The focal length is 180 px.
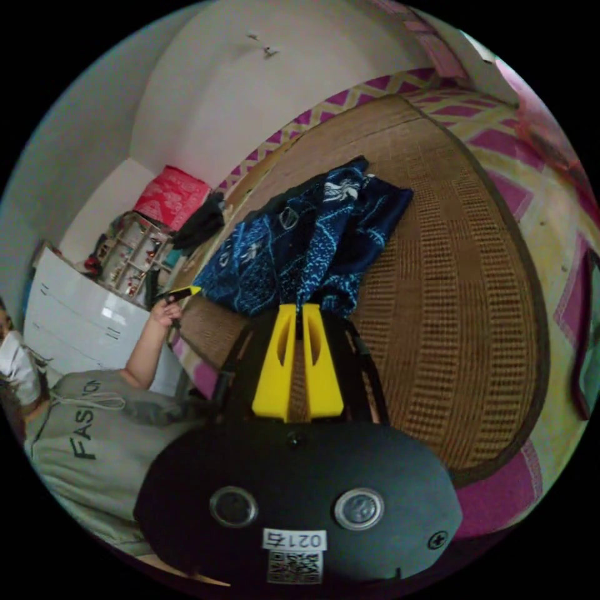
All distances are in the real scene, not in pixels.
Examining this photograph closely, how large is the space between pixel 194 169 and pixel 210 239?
2.338m

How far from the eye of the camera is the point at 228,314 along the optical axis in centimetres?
39.4

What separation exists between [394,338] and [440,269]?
100 mm

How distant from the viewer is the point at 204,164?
1.828 m

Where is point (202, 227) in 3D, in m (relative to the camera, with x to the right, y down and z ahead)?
(-0.496, -0.388, 0.750)

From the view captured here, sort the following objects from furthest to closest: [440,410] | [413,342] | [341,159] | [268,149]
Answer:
[268,149]
[341,159]
[413,342]
[440,410]

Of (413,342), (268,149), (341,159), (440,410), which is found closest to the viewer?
(440,410)

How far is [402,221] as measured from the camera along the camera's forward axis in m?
0.222

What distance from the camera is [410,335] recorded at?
6.51 inches

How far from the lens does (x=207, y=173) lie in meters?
1.981

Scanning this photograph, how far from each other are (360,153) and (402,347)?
20.13 inches

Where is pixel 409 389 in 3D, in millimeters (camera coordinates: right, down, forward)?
(105, 82, 144)

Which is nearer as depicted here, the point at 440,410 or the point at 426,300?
the point at 440,410

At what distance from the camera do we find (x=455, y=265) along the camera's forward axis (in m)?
0.155

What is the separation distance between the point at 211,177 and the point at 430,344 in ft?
10.270

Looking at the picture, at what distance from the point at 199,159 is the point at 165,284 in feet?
6.324

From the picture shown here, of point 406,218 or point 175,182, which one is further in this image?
point 175,182

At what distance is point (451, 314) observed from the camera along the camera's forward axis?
0.144 meters

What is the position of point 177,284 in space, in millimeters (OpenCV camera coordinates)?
(-935, -160, 1131)

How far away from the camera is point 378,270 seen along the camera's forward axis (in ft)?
0.721

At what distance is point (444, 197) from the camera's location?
186 millimetres

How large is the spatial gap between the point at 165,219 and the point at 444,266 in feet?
10.218

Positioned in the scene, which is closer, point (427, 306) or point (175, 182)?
point (427, 306)
